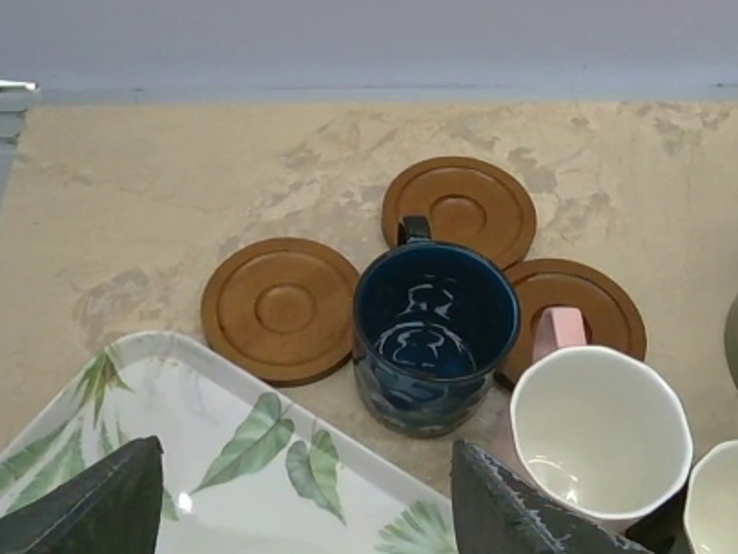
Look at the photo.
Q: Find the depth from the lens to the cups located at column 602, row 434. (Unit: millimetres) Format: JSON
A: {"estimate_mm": 353}
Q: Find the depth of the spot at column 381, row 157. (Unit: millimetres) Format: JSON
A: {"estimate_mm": 555}
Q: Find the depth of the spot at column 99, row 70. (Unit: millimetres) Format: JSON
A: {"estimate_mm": 599}
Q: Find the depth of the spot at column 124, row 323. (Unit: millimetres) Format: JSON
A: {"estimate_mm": 463}
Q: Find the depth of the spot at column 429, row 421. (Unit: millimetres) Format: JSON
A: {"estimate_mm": 404}
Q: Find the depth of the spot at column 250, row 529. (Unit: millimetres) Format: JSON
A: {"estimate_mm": 385}
